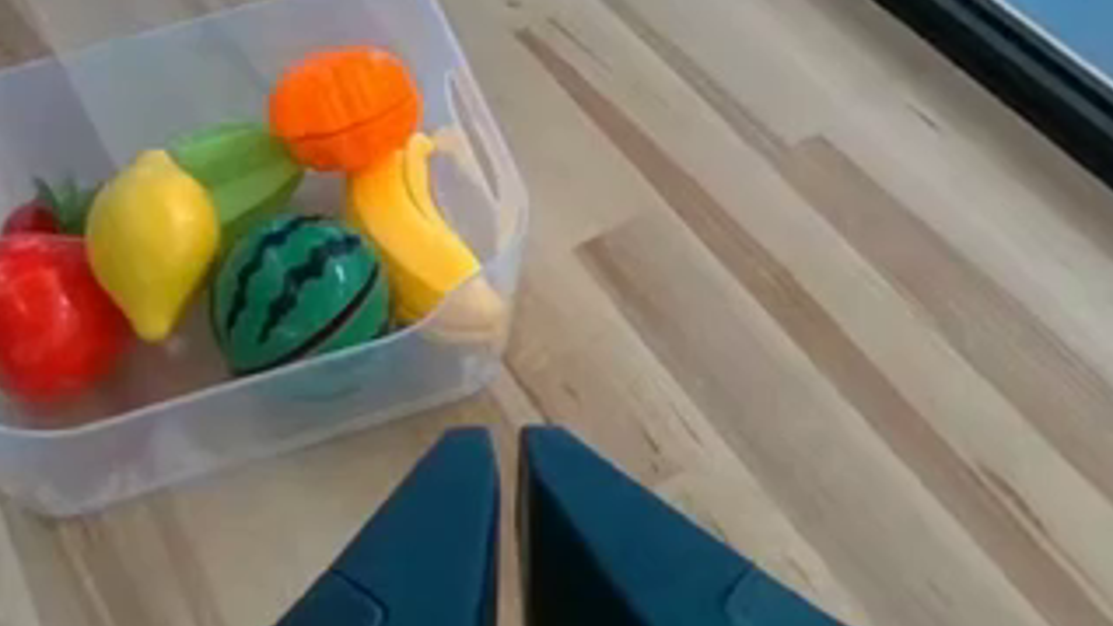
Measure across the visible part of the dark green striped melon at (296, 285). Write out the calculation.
Real size: about 5.9 cm
Endpoints: (207, 310), (379, 262)
Size in the image = sqrt((379 - 207)^2 + (310 - 262)^2) = 179 px
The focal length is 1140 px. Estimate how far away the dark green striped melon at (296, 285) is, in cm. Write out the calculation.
Depth = focal length * real size / size in the image = 1140 * 5.9 / 179 = 37.6 cm
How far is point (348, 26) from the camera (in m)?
0.429
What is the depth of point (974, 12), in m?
0.475
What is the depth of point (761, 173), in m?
0.448
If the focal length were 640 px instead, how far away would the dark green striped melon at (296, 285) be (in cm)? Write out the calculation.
Depth = focal length * real size / size in the image = 640 * 5.9 / 179 = 21.1 cm
